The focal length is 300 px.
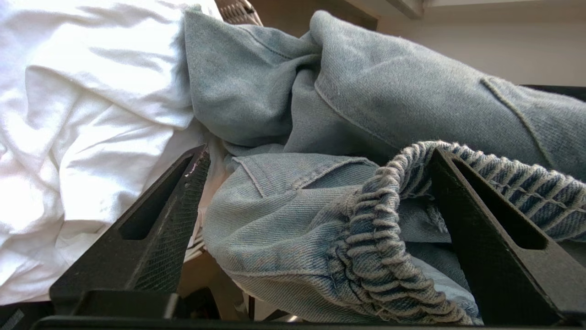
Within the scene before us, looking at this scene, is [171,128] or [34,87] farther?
[171,128]

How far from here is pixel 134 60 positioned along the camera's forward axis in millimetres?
222

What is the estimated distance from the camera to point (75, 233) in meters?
0.273

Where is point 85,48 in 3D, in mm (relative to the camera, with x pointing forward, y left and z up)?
(204, 143, 83)

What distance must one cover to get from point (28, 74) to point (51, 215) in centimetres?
11.1

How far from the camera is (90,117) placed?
22.6 cm

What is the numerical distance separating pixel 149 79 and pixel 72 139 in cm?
7.5

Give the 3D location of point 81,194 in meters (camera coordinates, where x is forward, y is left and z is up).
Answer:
(0.234, 0.168, -0.020)

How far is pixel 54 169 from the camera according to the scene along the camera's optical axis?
22.8cm

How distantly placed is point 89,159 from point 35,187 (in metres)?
0.044

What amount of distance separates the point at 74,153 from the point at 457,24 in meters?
1.248

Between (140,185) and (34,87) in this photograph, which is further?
(140,185)

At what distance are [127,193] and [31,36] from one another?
0.132 meters

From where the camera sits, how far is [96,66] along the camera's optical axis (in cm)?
21.0

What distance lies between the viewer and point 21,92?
20.1cm

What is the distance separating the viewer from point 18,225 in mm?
227

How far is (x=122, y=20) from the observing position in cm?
21.2

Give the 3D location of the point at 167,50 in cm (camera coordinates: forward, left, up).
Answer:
(23.5, 9.9, 9.3)

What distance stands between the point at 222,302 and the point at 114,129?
19.80 inches

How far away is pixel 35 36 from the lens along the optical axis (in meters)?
0.193
